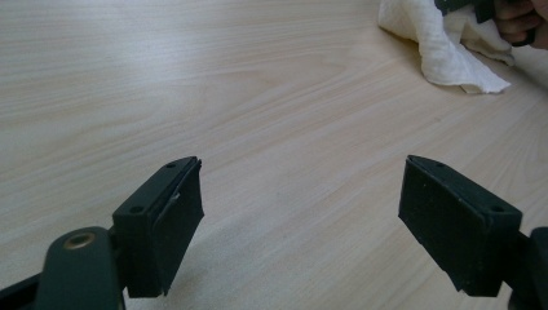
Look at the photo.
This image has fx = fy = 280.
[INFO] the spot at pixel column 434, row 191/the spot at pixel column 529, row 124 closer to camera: The spot at pixel column 434, row 191
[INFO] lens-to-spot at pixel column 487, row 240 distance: 0.065 metres
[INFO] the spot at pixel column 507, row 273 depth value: 0.067 metres
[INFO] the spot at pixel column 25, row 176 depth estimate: 0.132 metres
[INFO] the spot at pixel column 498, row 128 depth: 0.265 metres
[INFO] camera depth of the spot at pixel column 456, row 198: 0.073 metres
